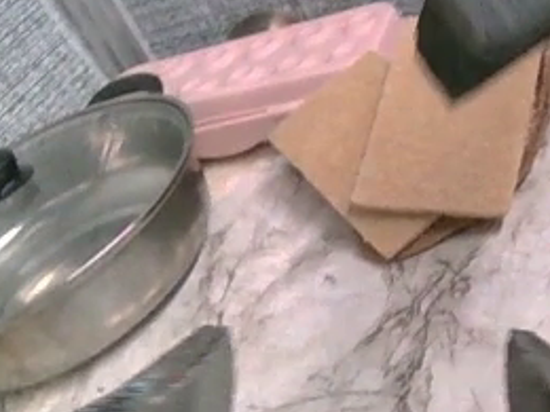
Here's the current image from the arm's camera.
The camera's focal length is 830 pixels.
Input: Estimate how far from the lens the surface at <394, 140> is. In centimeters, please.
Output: 51.7 cm
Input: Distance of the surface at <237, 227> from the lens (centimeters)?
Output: 61.0 cm
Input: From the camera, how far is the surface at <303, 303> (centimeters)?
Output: 50.8 cm
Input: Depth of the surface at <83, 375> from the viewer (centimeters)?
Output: 55.7 cm
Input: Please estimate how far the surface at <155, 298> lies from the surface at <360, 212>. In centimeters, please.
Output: 14.6 cm
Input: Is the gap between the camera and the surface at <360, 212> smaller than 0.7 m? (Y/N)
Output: Y
